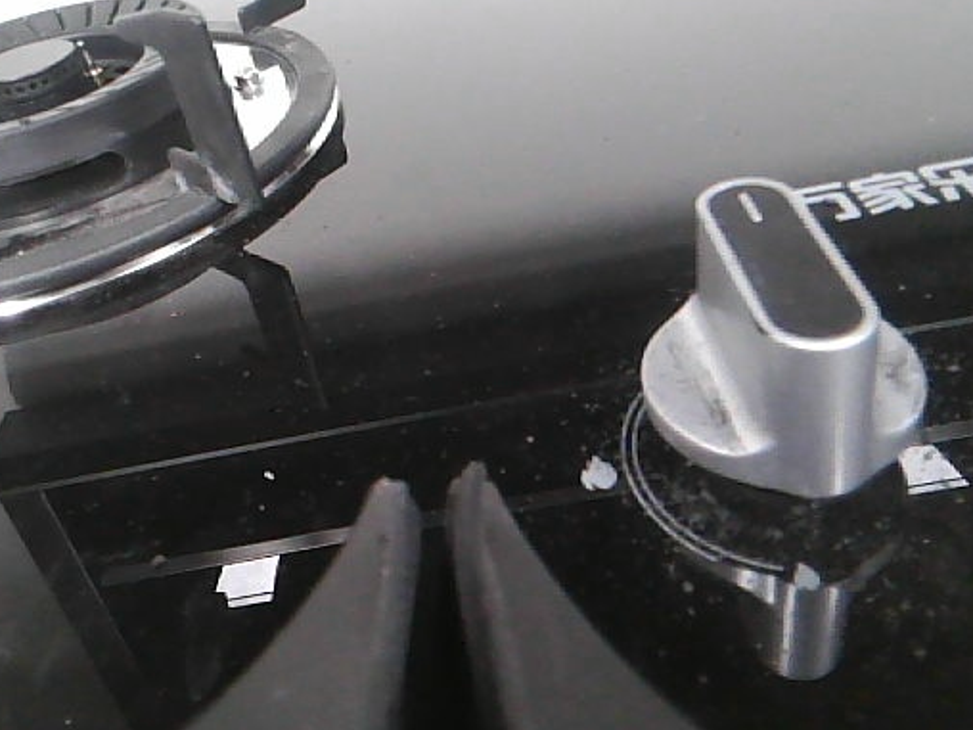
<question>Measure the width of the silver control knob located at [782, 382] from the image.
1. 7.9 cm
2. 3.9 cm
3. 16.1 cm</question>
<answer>2.</answer>
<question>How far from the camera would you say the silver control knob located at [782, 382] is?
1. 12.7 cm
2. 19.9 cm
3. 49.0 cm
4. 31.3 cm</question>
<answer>1.</answer>
